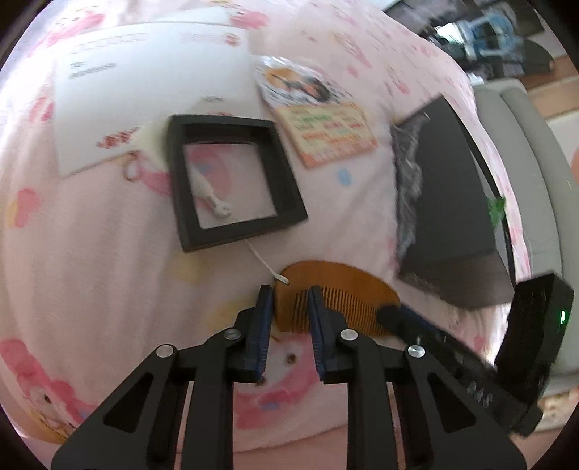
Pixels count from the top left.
From where this photo was taken, how far away is the point at (237, 75)? No need to be exact.
13 cm

Is distance camera to the point at (369, 206) smaller than 36 cm? Write 1 for yes and 0 for no.
1

What's the camera depth reading for the point at (232, 132)? No need to be exact.
12 cm

20 cm — is the point at (216, 269) closer than that to the camera? Write 1 for yes and 0 for no.
1

In three-dimensional space, how far apart are the point at (237, 75) and the point at (216, 269)? No need to be exact.
14 cm

